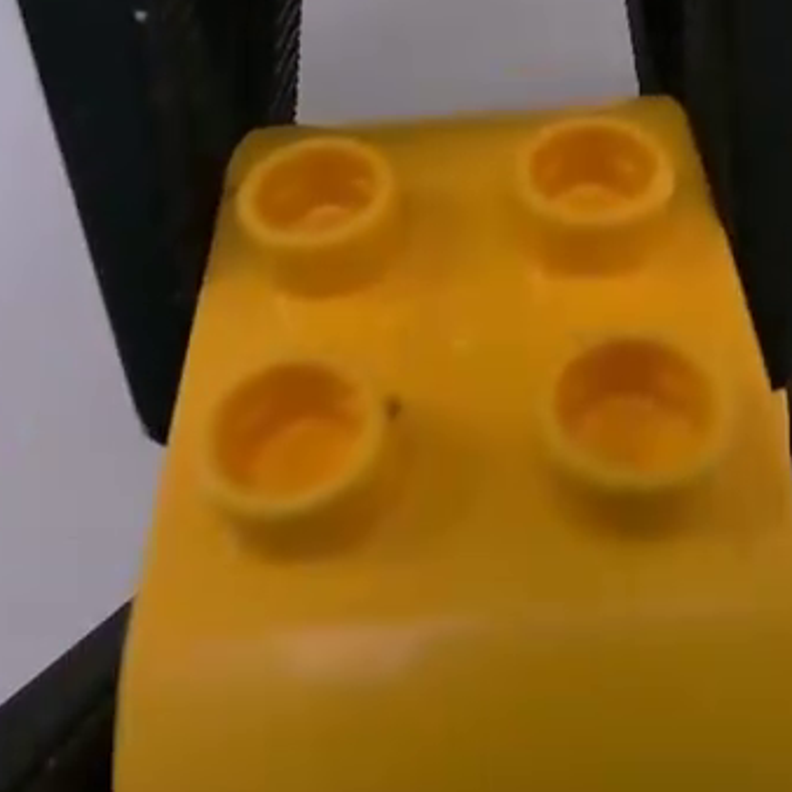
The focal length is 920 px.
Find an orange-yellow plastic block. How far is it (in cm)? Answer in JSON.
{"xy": [481, 568], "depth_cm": 4.8}
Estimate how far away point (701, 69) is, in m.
0.066
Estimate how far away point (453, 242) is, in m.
0.063
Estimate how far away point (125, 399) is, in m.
0.124
